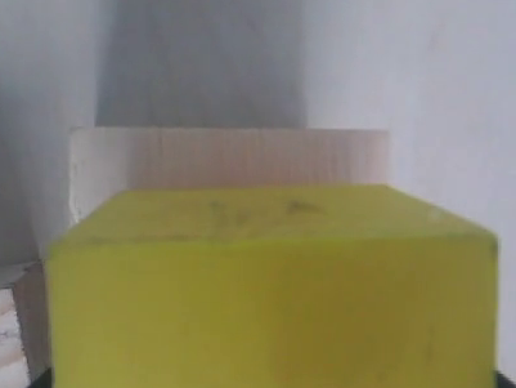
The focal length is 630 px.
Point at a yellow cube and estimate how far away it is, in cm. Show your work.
Position in the image: (274, 355)
Edge pixels: (54, 367), (493, 367)
Size in the image = 493 - 54 = 439 px
True size ≈ 5.6 cm
Distance from the camera = focal length * true size / size in the image = 630 * 5.6 / 439 = 8.0 cm
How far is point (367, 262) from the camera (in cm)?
7.9
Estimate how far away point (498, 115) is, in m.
0.249
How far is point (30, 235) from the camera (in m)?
0.223
